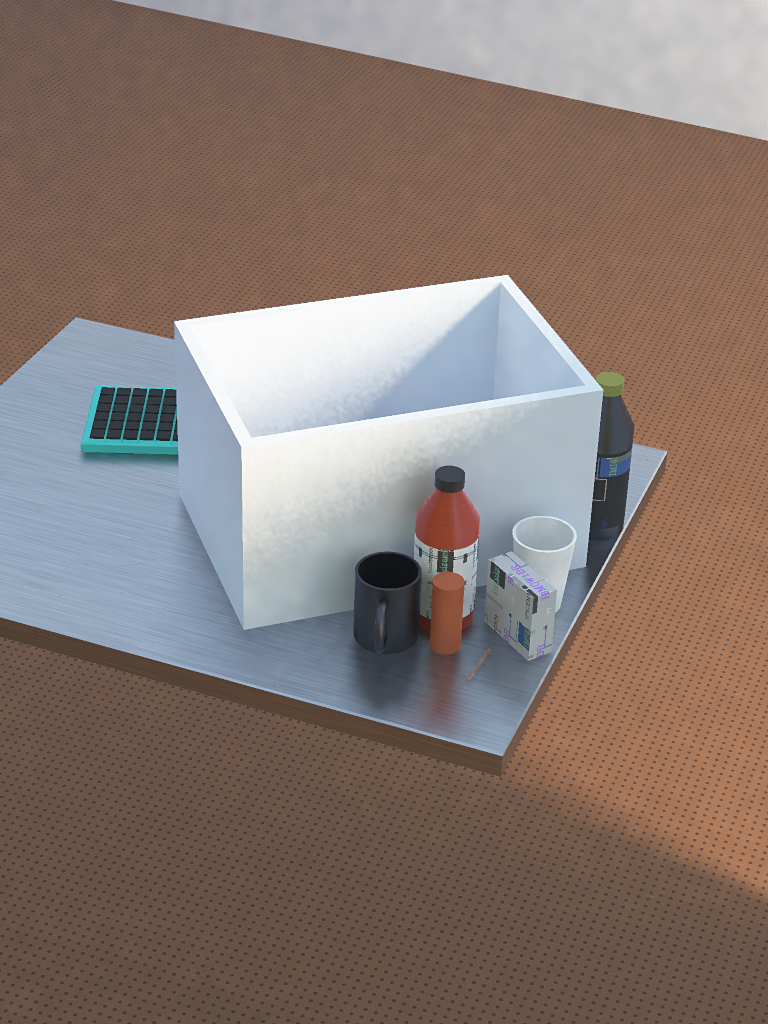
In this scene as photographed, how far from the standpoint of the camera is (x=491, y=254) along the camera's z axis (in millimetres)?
4362

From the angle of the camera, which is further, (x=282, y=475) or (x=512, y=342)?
(x=512, y=342)

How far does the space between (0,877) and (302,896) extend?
40.5 cm

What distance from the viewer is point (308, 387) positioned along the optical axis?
2309mm

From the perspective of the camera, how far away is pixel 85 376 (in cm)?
255.6

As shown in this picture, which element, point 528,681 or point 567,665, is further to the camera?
point 567,665

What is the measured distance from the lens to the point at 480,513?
216.4 cm

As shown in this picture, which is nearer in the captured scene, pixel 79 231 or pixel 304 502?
pixel 304 502

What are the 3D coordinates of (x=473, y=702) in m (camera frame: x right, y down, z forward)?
(0.088, 0.186, 2.057)

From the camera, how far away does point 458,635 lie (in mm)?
2113

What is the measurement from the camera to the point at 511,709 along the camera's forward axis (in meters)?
2.050

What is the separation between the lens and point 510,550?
2.205 metres

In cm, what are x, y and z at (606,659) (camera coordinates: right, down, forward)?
(34.3, 22.7, 323.9)

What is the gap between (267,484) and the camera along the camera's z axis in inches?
80.90

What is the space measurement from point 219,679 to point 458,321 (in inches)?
20.15

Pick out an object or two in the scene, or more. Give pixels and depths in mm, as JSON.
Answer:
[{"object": "mug", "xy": [387, 602], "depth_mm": 2076}, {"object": "bottle", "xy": [447, 540], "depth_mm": 2085}]

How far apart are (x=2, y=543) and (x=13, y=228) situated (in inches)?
89.04

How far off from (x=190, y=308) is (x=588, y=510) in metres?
2.052
